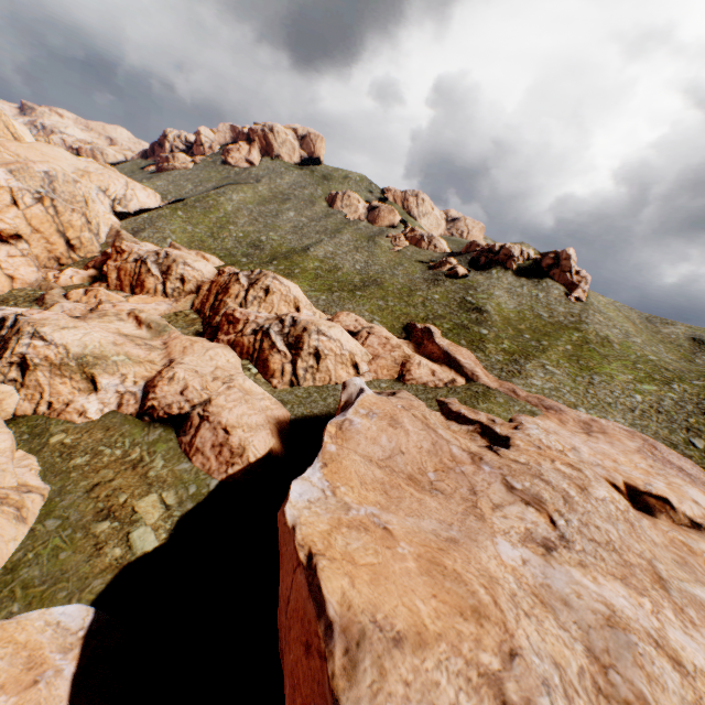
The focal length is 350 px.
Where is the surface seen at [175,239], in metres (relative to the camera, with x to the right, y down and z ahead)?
(-37.96, -24.24, 75.69)

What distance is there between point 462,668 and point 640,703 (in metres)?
6.72

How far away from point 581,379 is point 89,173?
96.8 meters

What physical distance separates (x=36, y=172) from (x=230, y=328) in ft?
152

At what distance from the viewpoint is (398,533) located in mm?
15156

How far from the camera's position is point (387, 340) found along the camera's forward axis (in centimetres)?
4553

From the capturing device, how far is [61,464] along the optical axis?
26094 mm

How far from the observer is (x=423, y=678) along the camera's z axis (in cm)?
972

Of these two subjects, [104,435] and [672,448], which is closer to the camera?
[104,435]

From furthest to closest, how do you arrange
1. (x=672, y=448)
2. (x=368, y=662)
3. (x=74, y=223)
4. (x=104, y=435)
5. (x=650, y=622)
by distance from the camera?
(x=74, y=223)
(x=672, y=448)
(x=104, y=435)
(x=650, y=622)
(x=368, y=662)

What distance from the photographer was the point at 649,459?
30219mm

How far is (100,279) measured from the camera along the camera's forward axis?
5903 centimetres

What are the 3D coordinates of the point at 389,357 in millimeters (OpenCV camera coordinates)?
(4505, 605, 43031)

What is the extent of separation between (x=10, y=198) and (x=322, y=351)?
5512 centimetres

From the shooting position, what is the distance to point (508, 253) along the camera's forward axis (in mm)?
73938

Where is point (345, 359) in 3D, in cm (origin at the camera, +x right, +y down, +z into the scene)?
(-83, 83, 4084)

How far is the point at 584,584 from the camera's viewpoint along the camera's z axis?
15328 millimetres

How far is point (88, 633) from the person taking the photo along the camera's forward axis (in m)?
16.6

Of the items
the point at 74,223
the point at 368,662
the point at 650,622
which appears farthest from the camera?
the point at 74,223

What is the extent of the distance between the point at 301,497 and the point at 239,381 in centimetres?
1967

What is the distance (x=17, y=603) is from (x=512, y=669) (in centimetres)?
2345

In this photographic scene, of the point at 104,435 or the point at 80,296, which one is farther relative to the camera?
the point at 80,296

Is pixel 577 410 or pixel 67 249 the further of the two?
pixel 67 249
